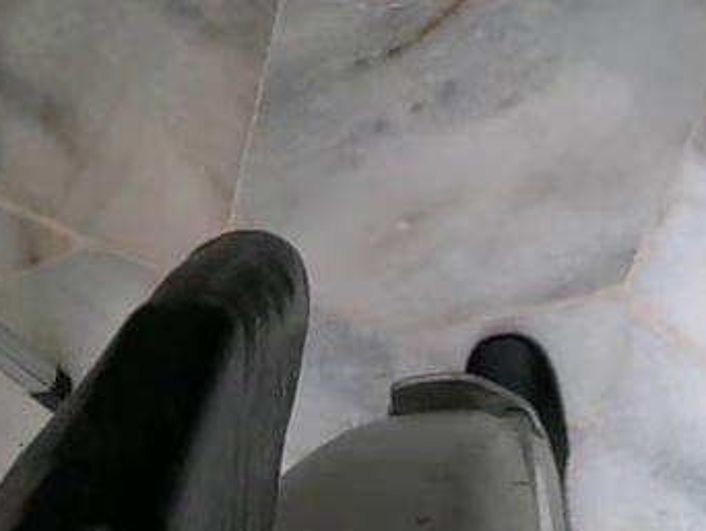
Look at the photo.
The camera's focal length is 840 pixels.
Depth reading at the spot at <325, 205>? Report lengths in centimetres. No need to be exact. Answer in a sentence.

Measured from the camera, the spot at <325, 205> is 65 centimeters away.

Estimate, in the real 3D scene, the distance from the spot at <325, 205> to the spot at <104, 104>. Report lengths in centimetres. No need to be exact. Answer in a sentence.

The distance of the spot at <325, 205> from the spot at <104, 104> is about 21 centimeters.

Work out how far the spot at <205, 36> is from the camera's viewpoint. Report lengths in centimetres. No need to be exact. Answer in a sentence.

The spot at <205, 36> appears at a camera distance of 68 centimeters.

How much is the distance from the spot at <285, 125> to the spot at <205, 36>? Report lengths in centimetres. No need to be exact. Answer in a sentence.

Taking depth into account, the spot at <285, 125> and the spot at <205, 36> are 10 centimeters apart.

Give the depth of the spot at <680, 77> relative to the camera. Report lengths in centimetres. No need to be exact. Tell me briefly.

The scene depth at the spot at <680, 77> is 58 centimeters.

